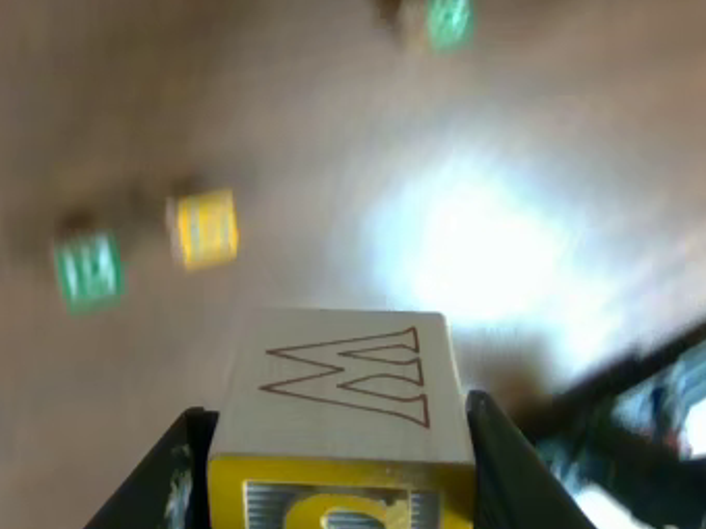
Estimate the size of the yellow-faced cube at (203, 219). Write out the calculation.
Real size ≈ 3.8 cm
Edges: (200, 195), (209, 263)
Apparent size = √((209 − 200)² + (263 − 195)²) = 69 px
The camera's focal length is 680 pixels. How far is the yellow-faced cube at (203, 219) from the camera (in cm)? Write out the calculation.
Distance from the camera = focal length × real size / apparent size = 680 × 3.8 / 69 = 37.4 cm
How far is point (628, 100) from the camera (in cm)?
53.0
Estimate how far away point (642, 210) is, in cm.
56.1
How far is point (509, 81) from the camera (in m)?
0.48
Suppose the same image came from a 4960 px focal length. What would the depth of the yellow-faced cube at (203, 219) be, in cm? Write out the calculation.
Distance from the camera = focal length × real size / apparent size = 4960 × 3.8 / 69 = 273.2 cm
